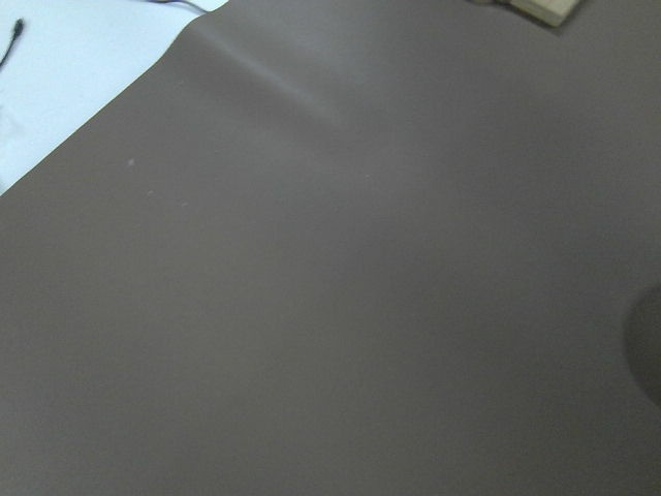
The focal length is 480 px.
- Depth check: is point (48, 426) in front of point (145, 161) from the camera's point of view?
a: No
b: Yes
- b
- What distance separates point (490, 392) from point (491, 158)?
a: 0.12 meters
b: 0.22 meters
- b
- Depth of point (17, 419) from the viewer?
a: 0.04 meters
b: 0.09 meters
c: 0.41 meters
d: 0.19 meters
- c
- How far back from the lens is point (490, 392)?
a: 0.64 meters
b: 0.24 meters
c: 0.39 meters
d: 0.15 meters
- c
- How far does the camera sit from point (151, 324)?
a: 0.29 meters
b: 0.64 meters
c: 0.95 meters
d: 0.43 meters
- d
